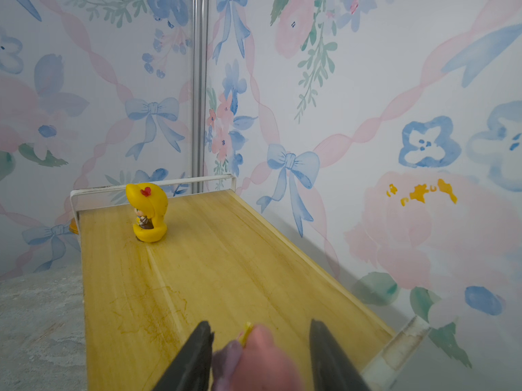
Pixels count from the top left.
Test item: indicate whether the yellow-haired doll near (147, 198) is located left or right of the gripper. Left
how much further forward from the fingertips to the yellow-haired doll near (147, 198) Approximately 0.128m
